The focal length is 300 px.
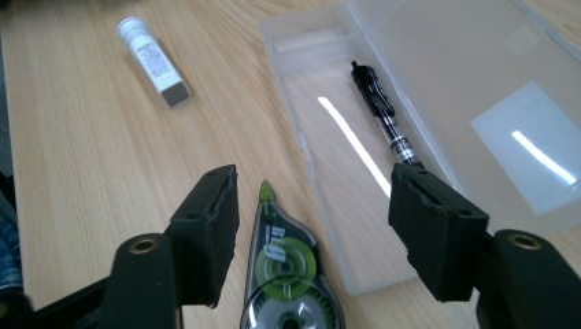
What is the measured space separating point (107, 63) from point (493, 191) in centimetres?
31.0

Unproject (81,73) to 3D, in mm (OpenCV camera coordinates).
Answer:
(-179, -78, 254)

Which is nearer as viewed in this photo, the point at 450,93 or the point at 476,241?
the point at 476,241

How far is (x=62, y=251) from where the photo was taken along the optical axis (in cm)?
17.9

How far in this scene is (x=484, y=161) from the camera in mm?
185

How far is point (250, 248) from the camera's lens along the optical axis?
170mm

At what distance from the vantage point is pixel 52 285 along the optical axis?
16.9 cm

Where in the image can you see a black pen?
(378, 108)

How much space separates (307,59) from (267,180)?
0.110 meters

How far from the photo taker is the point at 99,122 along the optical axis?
0.741 ft

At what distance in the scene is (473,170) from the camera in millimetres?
182

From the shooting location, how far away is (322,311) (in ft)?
0.458

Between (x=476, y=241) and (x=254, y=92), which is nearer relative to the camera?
(x=476, y=241)

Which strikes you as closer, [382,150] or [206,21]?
[382,150]

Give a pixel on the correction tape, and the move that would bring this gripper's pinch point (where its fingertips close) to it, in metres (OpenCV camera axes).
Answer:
[285,270], offset (-0.011, 0.047, 0.037)

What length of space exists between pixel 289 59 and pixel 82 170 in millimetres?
173

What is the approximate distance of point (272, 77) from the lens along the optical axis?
0.767 feet

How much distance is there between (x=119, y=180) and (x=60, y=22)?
0.210m

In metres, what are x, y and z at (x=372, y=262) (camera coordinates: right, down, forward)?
(0.044, 0.053, 0.161)
